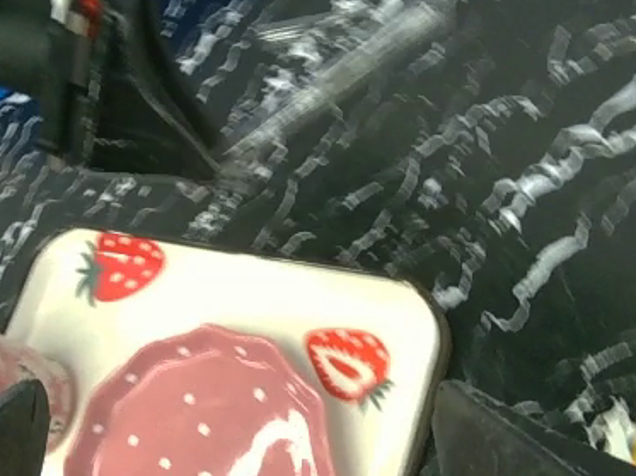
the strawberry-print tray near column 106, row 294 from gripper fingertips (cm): 40.1
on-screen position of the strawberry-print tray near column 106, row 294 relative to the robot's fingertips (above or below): above
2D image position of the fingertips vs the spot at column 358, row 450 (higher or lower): higher
